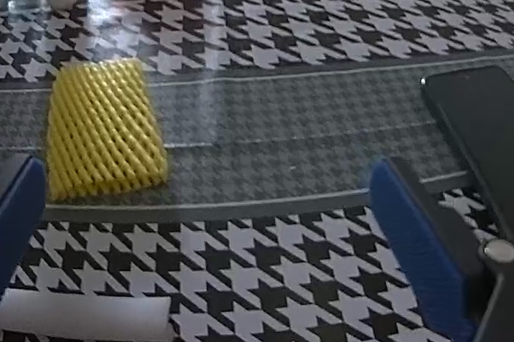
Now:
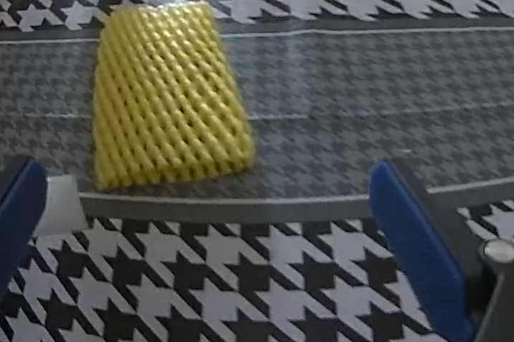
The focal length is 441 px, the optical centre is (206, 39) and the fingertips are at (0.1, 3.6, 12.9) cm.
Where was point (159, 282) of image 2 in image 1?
[97, 266]
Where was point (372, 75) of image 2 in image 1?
[268, 111]
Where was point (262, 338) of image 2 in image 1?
[174, 306]
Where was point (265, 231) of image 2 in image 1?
[177, 228]
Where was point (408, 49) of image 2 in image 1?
[301, 89]
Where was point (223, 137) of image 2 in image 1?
[144, 159]
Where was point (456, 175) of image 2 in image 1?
[335, 185]
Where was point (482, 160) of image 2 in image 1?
[358, 173]
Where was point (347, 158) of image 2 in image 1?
[243, 174]
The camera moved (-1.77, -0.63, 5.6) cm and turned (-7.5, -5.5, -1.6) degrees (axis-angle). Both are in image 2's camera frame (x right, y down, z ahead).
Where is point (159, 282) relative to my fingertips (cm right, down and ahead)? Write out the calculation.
In image 1: (97, 266)
Lens distortion: large, but it has little effect on this depth
Corrected for the turn = (97, 266) rotated by (7.5, 5.5, 1.6) degrees = (141, 192)
Parallax in y = 192 - 282 = -90 px
Pixels from centre = 192 - 39 = 153 px
Depth = (focal length * move down - pixels from centre * move ahead) / parallax = (441 * (-0.63) - 153 * 5.6) / (-90) = (-277.83 - 856.8) / (-90) = -1134.63 / (-90) = 12.6 cm
Right of the camera ≈ -1.5 cm
Down from the camera ≈ 7.8 cm
Offset = (right, down, depth) - fingertips = (-1.5, 7.8, 12.6) - (0.1, 3.6, 12.9) = (-1.6, 4.2, -0.3) cm
Between the fingers? no
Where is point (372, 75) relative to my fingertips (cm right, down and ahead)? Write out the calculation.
In image 1: (268, 111)
Lens distortion: too large to triangulate
Depth ≈ 19.1 cm
Right of the camera ≈ 7.6 cm
Down from the camera ≈ 1.7 cm
Offset = (right, down, depth) - fingertips = (7.6, 1.7, 19.1) - (0.1, 3.6, 12.9) = (7.5, -1.9, 6.2) cm
Between the fingers? no
